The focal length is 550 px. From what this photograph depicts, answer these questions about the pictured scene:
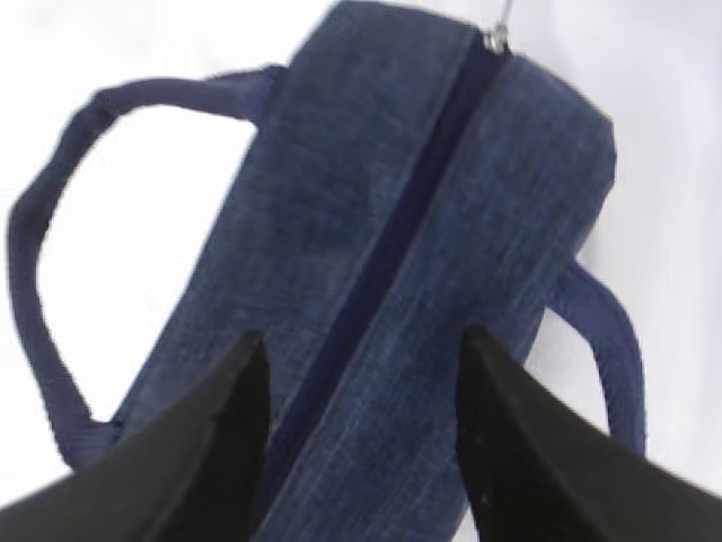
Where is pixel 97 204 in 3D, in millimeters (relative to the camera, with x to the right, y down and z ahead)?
(-166, -29, 348)

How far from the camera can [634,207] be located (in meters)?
0.295

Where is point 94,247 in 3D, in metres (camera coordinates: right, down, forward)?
(-0.169, -0.002, 0.351)

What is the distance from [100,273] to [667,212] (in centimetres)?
33.1

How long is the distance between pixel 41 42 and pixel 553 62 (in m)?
0.314

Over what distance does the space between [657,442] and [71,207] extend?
36.8 cm

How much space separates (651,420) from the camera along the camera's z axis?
297 mm

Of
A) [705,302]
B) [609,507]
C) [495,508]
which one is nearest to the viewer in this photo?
[609,507]

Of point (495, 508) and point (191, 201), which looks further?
point (191, 201)

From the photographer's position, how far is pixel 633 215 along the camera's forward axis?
295 millimetres

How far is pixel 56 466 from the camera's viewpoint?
0.363 m

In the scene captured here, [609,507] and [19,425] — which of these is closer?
[609,507]

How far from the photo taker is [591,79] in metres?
0.297

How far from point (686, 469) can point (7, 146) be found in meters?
0.447

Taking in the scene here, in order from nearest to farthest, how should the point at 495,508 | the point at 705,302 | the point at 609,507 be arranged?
the point at 609,507 → the point at 495,508 → the point at 705,302

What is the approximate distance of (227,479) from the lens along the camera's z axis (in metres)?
0.087

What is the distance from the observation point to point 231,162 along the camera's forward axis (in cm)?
33.1

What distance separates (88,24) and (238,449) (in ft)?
1.127

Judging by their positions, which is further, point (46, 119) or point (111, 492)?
point (46, 119)

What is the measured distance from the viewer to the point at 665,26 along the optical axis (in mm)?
289

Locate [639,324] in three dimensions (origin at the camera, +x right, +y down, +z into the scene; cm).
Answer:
(14.6, 3.9, 29.7)

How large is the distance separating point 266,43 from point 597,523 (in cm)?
32.0

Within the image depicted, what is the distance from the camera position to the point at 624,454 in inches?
2.90
